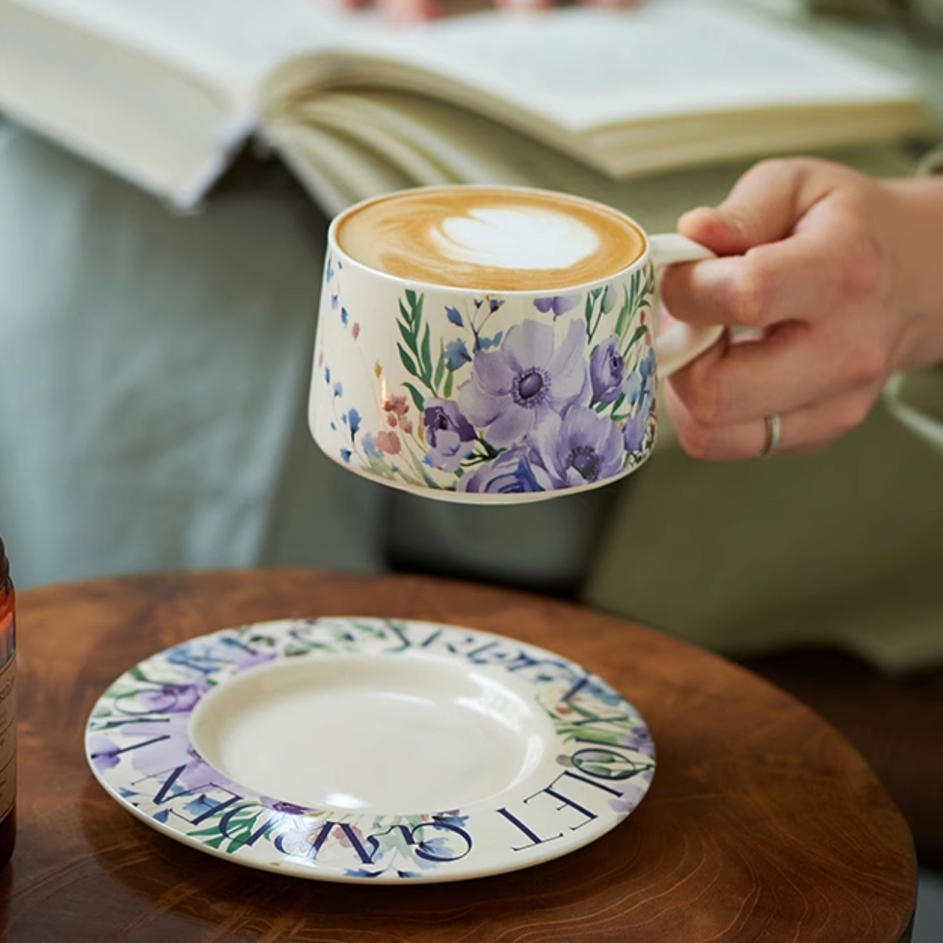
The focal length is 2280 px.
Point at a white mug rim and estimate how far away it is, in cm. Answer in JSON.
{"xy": [483, 290], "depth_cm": 61.9}
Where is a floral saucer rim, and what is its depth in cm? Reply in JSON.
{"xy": [369, 838], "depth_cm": 60.9}
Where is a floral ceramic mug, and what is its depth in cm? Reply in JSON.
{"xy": [495, 378], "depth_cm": 62.4}
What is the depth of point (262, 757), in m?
0.66
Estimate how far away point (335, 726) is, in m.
0.68
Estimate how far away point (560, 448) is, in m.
0.64
